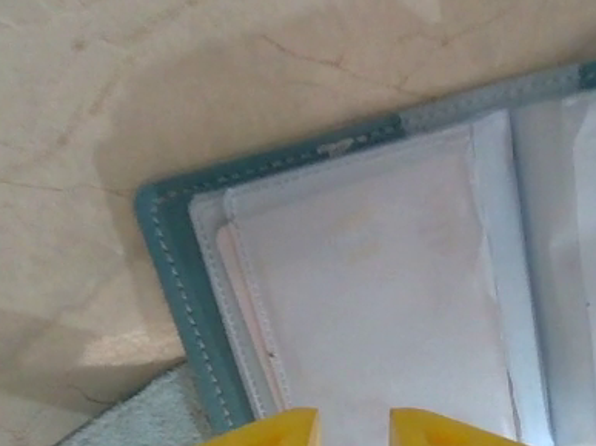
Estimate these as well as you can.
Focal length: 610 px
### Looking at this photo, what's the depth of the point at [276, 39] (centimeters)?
12.1 cm, roughly.

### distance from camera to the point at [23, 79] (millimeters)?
I'd estimate 116 mm.

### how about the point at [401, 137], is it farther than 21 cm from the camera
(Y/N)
N

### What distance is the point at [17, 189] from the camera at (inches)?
That's 4.8 in.

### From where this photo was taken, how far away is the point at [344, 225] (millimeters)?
Maybe 124 mm.

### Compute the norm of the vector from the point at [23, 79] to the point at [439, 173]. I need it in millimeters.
82 mm or so.

